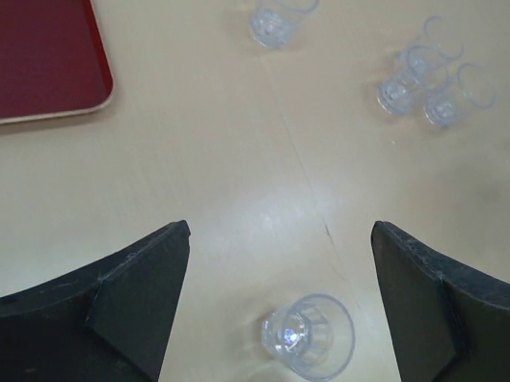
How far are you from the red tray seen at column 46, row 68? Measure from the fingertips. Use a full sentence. The distance from the fingertips to the red tray is 309 mm.
